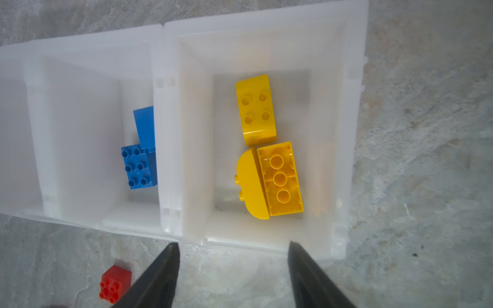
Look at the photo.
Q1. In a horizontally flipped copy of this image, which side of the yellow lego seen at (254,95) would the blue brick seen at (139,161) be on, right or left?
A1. right

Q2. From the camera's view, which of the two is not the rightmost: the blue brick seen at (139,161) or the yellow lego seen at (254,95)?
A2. the blue brick

